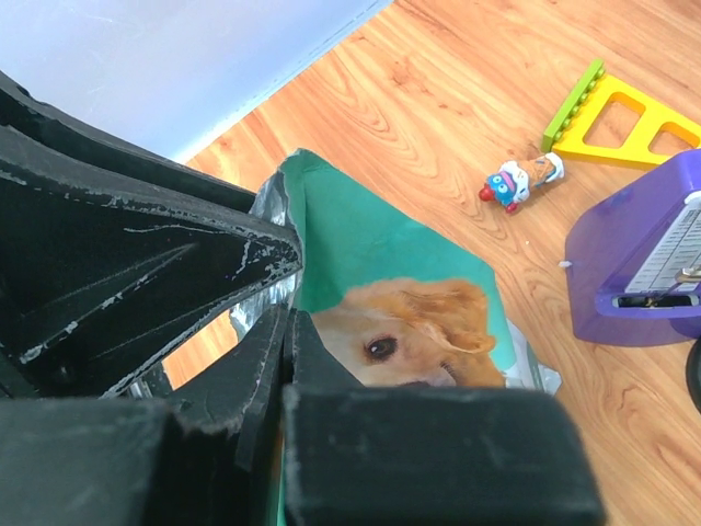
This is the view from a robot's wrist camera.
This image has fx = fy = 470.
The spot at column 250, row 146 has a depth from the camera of 601 millimeters.
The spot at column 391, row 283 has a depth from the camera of 172 millimeters.
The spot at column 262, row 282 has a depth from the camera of 137 millimeters.
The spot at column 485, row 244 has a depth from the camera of 483 millimeters.
